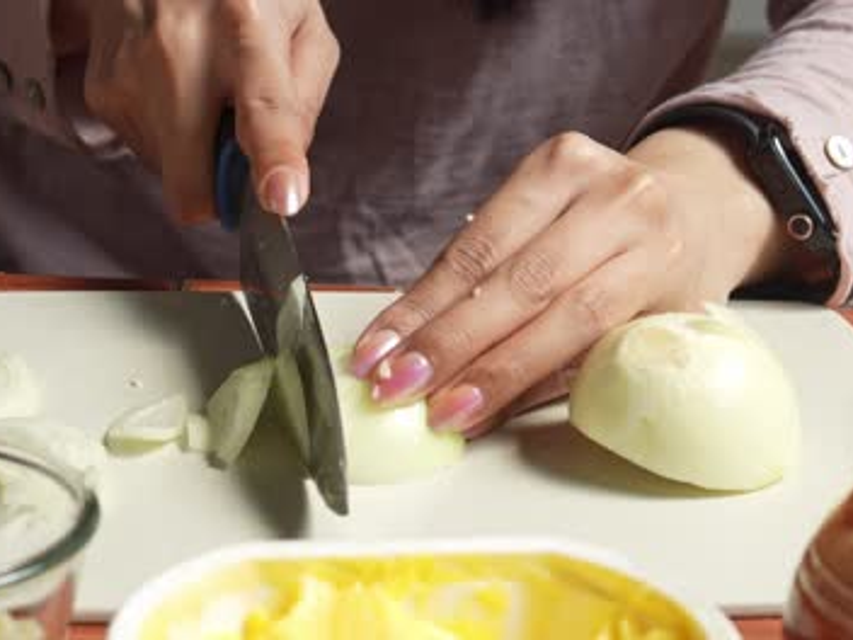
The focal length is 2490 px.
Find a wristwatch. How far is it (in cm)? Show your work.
Position in the image: (781, 197)
Opposite edges: (716, 105), (832, 292)
Size in the image = √((832 - 716)² + (292 - 105)²) = 220 px
Actual size ≈ 8.1 cm
Depth = focal length · actual size / size in the image = 2490 · 8.1 / 220 = 91.7 cm
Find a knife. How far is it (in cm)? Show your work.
Position in the image: (284, 318)
Opposite edges: (226, 110), (347, 512)
Size in the image = √((347 - 226)² + (512 - 110)²) = 420 px
Actual size ≈ 13.8 cm
Depth = focal length · actual size / size in the image = 2490 · 13.8 / 420 = 81.8 cm
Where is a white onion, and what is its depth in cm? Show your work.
Position in the image: (689, 401)
Opposite edges: (582, 367), (798, 432)
Size in the image = √((798 - 582)² + (432 - 367)²) = 226 px
Actual size ≈ 7.0 cm
Depth = focal length · actual size / size in the image = 2490 · 7.0 / 226 = 77.1 cm
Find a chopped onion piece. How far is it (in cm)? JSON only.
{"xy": [49, 444], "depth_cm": 77.8}
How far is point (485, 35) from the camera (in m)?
1.053
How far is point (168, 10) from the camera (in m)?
0.873
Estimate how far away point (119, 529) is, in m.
0.748
